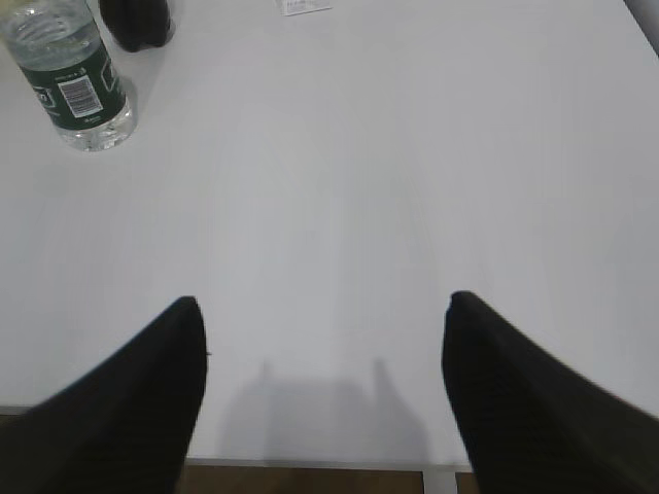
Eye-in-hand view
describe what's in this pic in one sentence Two dark gripper fingers reach over a mostly empty white surface, with a clear bottle with a green label and a partly cut-off dark object at the top left, and the edge of a small white item at the top.
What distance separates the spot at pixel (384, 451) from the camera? ~0.258m
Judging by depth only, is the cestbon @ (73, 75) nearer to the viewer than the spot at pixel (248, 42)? yes
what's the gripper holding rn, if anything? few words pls Nothing, it's empty
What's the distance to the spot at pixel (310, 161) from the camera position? ~0.375m
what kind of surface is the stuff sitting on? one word Table
